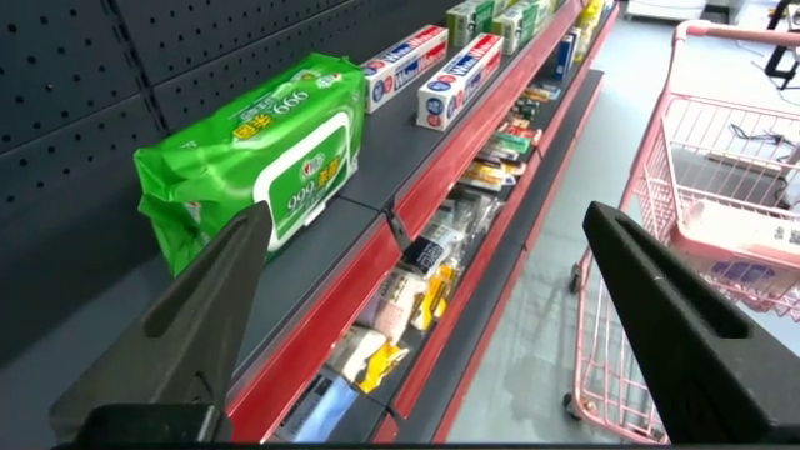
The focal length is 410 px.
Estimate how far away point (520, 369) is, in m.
1.239
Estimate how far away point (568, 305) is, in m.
1.400
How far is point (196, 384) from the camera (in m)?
0.080
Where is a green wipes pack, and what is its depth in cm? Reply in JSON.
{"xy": [270, 151], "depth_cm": 27.5}
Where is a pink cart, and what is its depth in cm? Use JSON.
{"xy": [748, 230], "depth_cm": 62.4}
